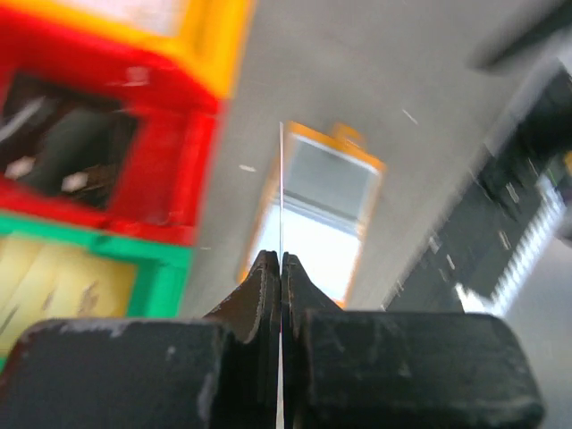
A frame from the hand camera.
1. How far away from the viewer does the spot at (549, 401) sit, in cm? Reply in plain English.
From the viewpoint of this photo, the spot at (549, 401) is 40.1 cm away.
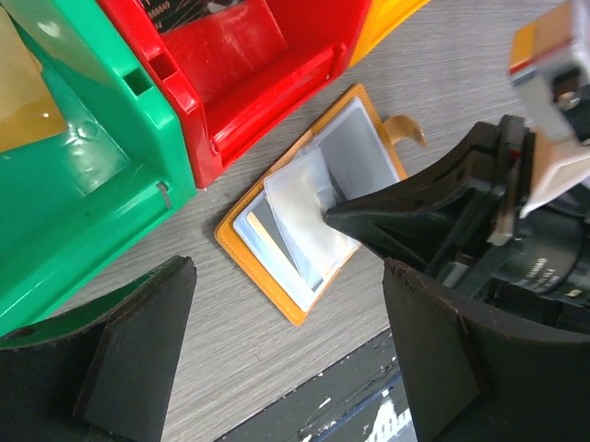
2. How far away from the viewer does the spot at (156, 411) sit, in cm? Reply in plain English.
From the viewpoint of this photo, the spot at (156, 411) is 10.7 cm away.
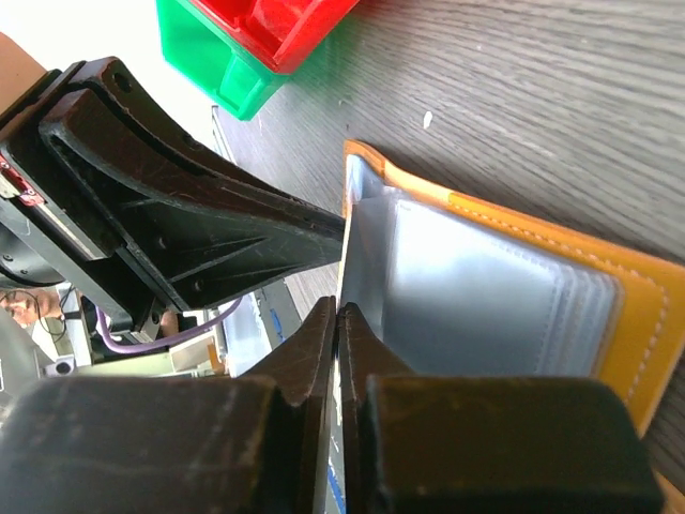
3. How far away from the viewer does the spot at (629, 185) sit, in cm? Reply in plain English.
From the viewpoint of this photo, the spot at (629, 185) is 8.0 cm away.
